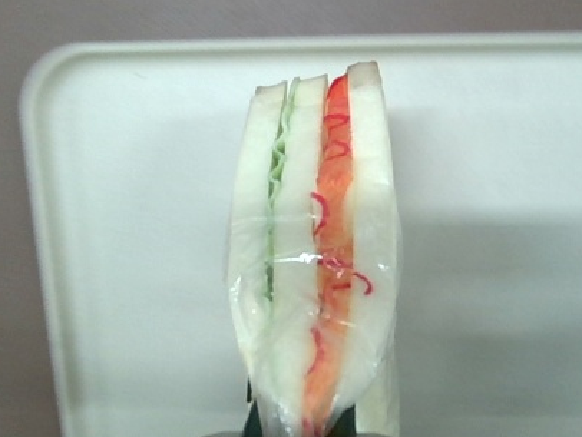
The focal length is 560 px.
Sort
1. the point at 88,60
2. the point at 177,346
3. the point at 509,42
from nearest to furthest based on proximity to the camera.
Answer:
the point at 509,42 → the point at 88,60 → the point at 177,346

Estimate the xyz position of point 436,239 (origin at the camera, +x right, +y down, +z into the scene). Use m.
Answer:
(0.072, 0.011, 0.268)

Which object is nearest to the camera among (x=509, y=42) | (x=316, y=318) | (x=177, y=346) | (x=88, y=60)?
(x=316, y=318)

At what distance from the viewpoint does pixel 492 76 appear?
0.828 ft

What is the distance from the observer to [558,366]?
271mm

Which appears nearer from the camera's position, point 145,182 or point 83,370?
point 145,182

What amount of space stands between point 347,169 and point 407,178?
104 mm

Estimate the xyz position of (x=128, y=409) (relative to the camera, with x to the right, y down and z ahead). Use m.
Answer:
(-0.087, 0.104, 0.310)

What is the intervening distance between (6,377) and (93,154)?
136 millimetres

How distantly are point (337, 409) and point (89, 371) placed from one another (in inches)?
8.43

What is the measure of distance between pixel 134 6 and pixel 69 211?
0.10 metres

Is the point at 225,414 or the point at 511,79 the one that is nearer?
the point at 511,79

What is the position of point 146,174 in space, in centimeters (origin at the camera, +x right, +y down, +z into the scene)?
(-7.0, -2.2, 28.4)

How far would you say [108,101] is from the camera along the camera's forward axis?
10.99 inches

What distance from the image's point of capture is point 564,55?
0.807ft

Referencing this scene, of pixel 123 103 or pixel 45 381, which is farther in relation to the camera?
pixel 45 381

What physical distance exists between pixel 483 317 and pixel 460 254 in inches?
1.39

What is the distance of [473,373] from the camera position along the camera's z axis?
0.28 m

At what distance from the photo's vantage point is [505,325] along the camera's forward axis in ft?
0.89

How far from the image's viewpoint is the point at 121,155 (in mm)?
284

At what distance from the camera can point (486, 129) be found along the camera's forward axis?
10.09 inches

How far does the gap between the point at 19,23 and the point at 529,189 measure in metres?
0.26

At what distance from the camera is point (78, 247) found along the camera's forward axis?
0.29 m
